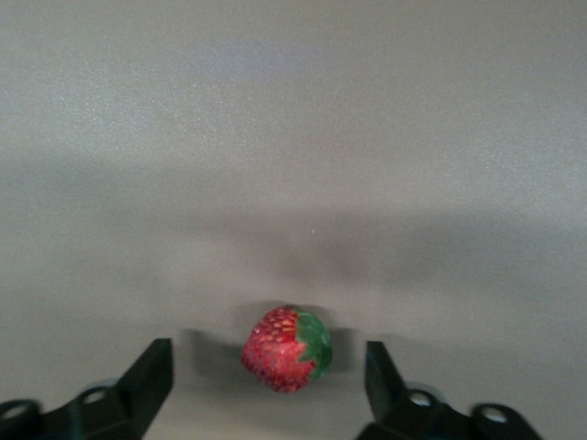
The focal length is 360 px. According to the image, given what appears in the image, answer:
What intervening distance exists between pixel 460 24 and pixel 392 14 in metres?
0.03

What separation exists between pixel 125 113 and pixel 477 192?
14.8cm

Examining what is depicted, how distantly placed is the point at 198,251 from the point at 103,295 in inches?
1.89

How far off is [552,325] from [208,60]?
0.595ft

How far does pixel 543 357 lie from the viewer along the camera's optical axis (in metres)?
0.15

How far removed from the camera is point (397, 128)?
142 mm

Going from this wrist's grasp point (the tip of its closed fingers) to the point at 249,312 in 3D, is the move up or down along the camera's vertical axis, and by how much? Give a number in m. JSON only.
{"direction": "up", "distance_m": 0.020}

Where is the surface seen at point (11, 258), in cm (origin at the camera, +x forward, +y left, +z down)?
(15.5, 12.5, 1.7)

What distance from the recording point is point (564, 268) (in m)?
0.15

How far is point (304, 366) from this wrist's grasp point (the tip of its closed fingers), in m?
0.03

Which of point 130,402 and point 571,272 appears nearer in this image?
point 130,402

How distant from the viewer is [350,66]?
0.14 m

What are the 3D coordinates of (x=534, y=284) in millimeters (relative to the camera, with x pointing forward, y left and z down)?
(148, -100, 27)

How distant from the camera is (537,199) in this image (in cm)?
14.4

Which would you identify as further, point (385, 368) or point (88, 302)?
point (88, 302)

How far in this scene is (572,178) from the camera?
14.2cm

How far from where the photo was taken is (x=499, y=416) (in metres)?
0.10

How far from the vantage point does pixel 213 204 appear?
14.9 centimetres

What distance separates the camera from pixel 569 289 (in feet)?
0.48

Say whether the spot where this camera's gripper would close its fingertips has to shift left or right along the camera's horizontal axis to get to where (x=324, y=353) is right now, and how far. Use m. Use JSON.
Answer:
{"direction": "right", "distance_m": 0.022}

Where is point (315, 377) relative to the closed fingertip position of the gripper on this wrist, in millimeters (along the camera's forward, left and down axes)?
(-24, -19, 2)

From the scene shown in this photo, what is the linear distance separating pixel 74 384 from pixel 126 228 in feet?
0.26

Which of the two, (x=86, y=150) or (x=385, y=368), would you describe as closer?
(x=385, y=368)

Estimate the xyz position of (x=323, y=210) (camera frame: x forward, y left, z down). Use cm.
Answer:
(14.7, -1.1, -0.5)

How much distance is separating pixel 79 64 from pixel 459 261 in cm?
17.7
